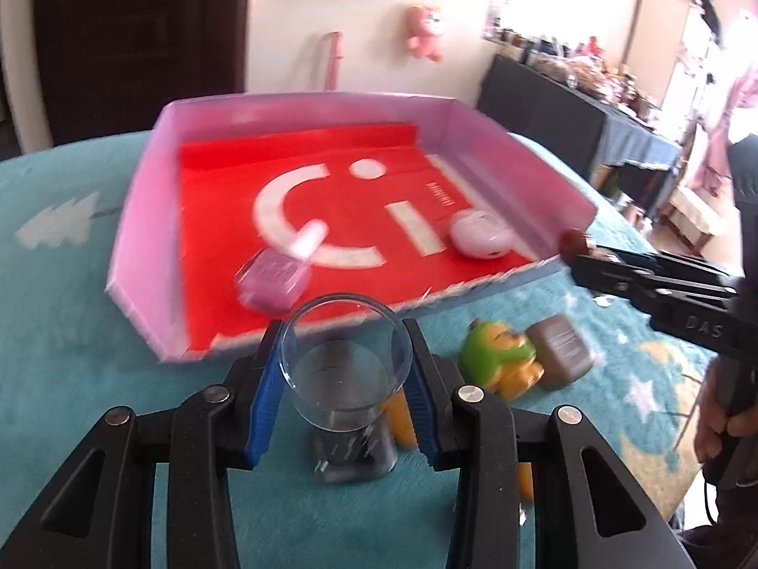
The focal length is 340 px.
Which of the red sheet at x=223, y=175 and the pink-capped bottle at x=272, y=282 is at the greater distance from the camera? The red sheet.
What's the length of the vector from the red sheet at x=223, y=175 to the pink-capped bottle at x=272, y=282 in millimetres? About 154 millimeters.
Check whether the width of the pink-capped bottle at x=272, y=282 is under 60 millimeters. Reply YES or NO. YES.
